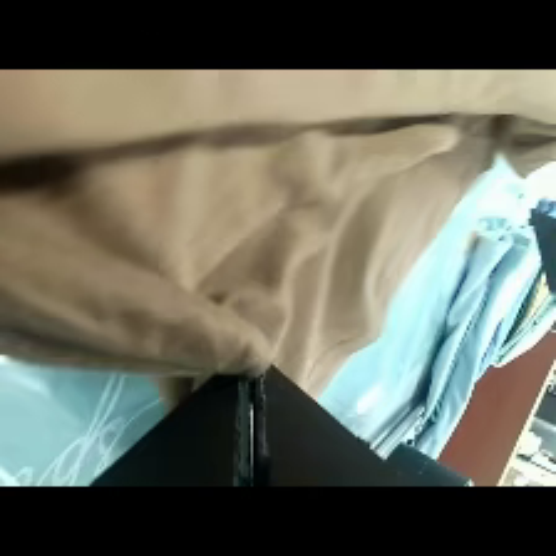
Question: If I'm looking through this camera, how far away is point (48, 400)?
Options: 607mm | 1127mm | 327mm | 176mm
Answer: 176mm

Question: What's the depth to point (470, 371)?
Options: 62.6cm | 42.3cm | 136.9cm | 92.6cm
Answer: 62.6cm

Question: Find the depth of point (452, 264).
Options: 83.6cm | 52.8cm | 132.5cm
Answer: 52.8cm

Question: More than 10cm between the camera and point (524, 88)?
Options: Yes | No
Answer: Yes

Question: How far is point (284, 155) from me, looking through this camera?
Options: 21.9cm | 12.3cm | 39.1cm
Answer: 21.9cm

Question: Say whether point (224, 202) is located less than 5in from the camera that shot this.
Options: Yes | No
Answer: No

